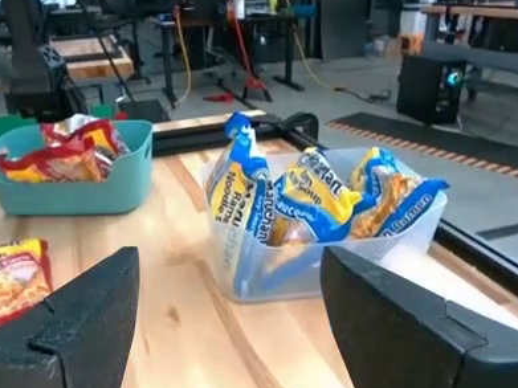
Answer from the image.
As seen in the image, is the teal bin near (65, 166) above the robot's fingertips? Yes.
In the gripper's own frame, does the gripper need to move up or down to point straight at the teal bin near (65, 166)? Down.
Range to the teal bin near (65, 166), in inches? 18.5 inches.
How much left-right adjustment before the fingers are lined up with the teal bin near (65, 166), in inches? 6.2 inches to the left.
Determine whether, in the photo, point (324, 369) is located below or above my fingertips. Below.
